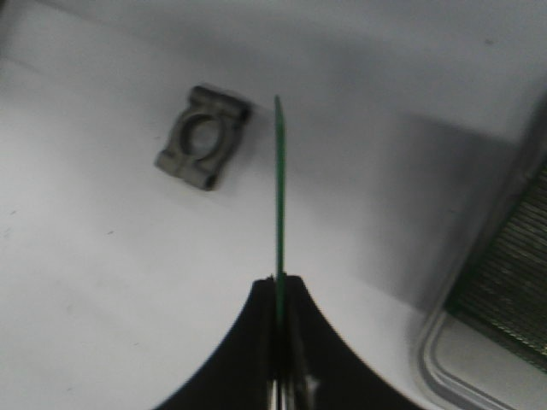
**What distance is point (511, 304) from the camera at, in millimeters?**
It's 177 millimeters away.

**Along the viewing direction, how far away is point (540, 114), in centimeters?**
Point (540, 114) sits about 18.0 centimeters away.

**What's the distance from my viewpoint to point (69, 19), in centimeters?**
31.1 centimeters from the camera.

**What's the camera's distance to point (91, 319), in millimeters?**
265 millimeters from the camera.

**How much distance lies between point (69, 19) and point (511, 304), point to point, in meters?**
Roughly 0.331 meters in a straight line.

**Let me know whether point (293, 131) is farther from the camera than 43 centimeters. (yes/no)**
no

